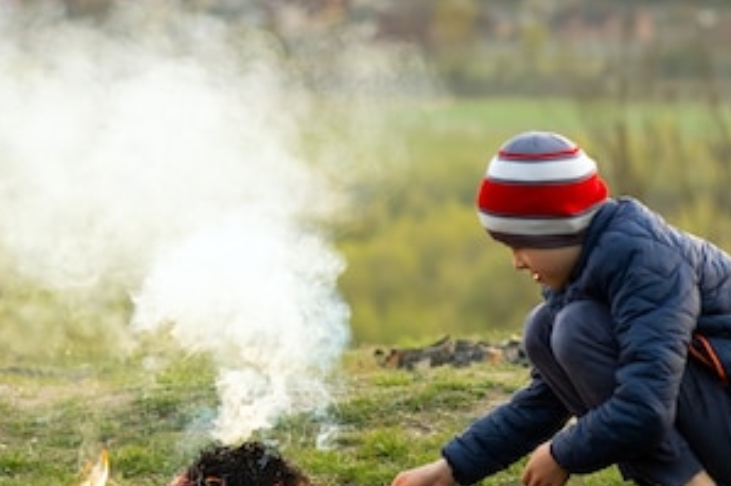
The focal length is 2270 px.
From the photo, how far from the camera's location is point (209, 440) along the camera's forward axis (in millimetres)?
10201

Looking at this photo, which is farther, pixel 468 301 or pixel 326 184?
pixel 468 301

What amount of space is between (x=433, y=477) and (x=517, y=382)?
141 inches

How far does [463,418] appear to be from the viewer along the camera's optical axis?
10725 mm

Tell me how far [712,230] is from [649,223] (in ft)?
151

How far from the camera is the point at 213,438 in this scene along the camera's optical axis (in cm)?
1023

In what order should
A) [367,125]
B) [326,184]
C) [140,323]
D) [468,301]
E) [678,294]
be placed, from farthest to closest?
[468,301] > [367,125] > [326,184] > [140,323] > [678,294]

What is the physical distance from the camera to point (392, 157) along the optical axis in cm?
3163

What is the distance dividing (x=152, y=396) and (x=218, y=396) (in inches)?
16.0

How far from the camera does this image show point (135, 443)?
1034cm

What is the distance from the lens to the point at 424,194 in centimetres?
6642

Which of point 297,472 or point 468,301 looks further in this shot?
point 468,301

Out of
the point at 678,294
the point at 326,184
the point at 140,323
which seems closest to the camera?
the point at 678,294

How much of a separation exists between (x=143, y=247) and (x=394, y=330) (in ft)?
155

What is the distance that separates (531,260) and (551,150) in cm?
39

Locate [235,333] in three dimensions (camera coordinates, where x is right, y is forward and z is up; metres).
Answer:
(-0.53, 9.30, -0.37)

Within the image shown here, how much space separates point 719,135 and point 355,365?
4798 cm

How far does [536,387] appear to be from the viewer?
26.9ft

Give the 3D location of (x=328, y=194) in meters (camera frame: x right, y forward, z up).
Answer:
(-0.20, 12.37, 0.27)

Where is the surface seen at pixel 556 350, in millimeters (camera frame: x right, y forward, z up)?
(641, 7725, -361)

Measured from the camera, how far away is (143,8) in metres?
20.5

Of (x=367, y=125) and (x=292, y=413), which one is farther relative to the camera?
(x=367, y=125)

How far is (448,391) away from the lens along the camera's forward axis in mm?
11220
